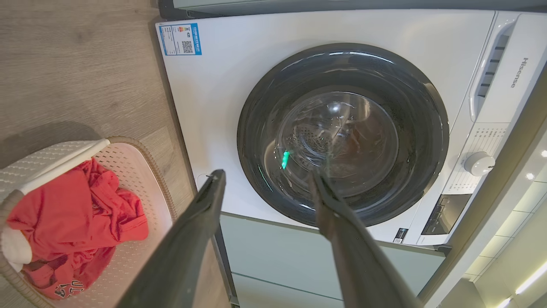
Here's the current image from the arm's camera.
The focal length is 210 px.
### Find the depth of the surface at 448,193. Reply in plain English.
Its depth is about 50.0 centimetres.

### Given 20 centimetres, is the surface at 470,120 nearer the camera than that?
No.

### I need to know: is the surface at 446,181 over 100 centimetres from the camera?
No.

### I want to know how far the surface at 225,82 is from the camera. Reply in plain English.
51.7 centimetres, roughly.

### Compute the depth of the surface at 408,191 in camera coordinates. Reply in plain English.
Somewhere near 49.9 centimetres.

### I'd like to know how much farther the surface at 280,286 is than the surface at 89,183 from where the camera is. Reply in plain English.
60.0 centimetres more distance.

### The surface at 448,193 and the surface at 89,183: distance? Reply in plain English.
It comes to 77.5 centimetres.

